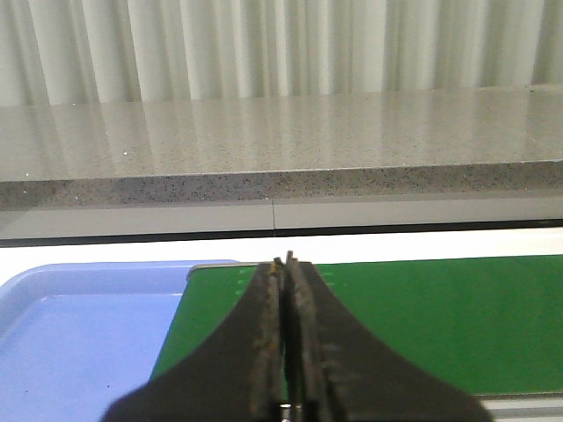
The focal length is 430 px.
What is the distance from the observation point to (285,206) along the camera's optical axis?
551mm

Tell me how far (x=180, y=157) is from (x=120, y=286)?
0.211 m

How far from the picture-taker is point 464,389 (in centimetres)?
24.6

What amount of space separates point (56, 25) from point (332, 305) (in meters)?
1.097

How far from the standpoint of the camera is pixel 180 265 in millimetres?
446

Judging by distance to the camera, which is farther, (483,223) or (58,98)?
(58,98)

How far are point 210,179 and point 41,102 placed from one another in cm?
70.9

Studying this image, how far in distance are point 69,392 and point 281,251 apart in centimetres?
26.4

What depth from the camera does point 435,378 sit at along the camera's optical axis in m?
0.062

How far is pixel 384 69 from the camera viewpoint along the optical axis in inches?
38.68

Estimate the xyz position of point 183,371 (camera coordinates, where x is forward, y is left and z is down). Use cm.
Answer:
(6.4, 1.4, 2.6)

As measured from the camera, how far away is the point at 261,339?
0.074 metres

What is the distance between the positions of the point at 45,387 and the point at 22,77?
0.889 metres

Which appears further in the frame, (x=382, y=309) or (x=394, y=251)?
(x=394, y=251)

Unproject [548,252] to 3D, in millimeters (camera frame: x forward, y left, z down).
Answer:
(498, -303, 68)

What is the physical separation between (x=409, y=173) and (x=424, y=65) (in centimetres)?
55.1

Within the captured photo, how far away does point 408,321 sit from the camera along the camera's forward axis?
0.301 m

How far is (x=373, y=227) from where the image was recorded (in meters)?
0.565

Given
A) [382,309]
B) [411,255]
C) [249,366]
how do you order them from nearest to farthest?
[249,366] → [382,309] → [411,255]

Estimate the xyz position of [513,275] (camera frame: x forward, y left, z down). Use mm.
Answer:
(347, -183, 65)

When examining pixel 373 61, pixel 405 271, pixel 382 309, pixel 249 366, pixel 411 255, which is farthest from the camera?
pixel 373 61

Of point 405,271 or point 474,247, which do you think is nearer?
point 405,271

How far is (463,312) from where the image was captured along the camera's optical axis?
0.307 meters
